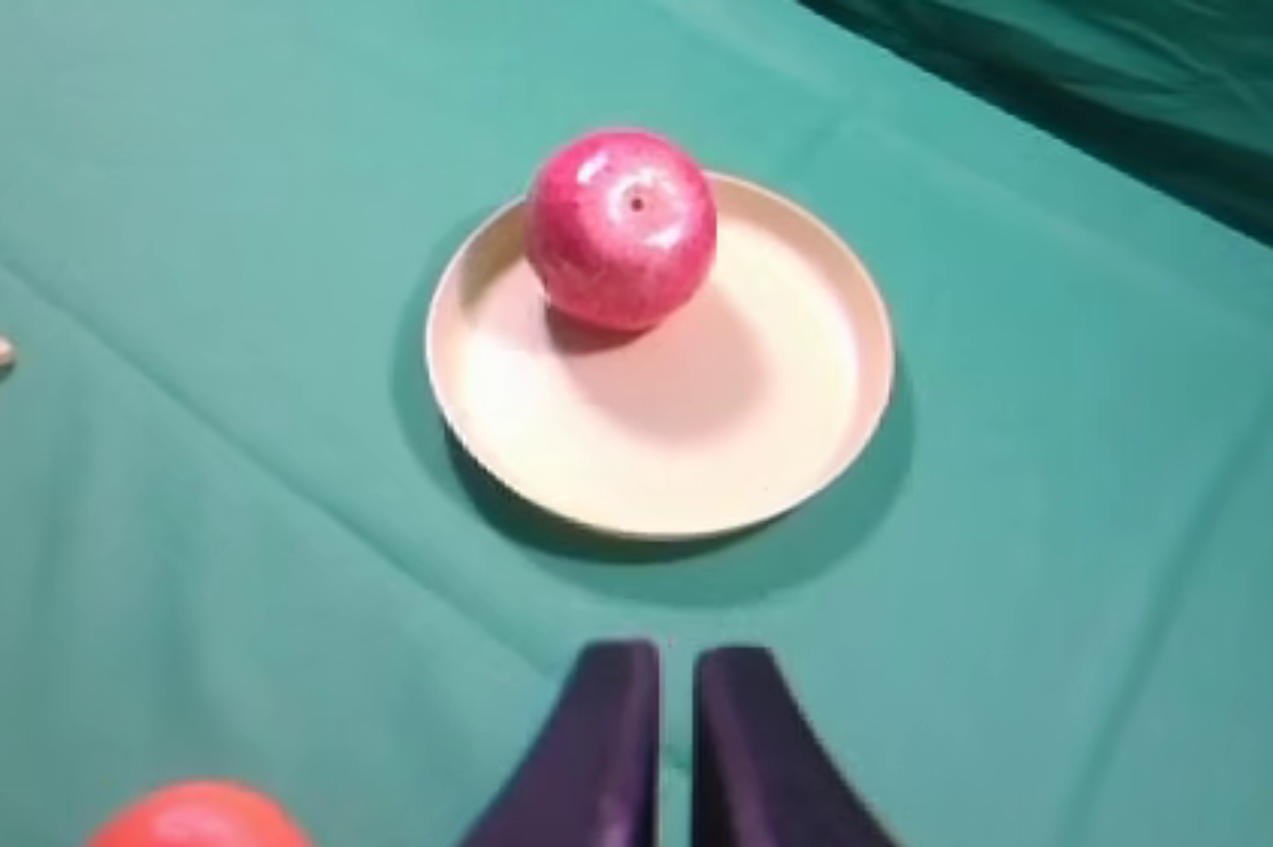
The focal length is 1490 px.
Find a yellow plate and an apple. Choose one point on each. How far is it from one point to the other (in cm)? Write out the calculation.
Yellow plate: at (748, 437), depth ~ 57.6 cm
Apple: at (621, 225), depth ~ 54.3 cm
Difference in the image plane ~ 9.3 cm
Depth difference = 57.6 - 54.3 = 3.3 cm
Straight-line distance = sqrt(difference in the image plane**2 + depth difference**2) = sqrt(9.3**2 + 3.3**2) = 9.9 cm
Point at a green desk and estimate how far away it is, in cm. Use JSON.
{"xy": [1214, 539], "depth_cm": 56.2}
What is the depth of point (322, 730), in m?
0.500
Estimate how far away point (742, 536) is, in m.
0.553
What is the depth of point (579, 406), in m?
0.581
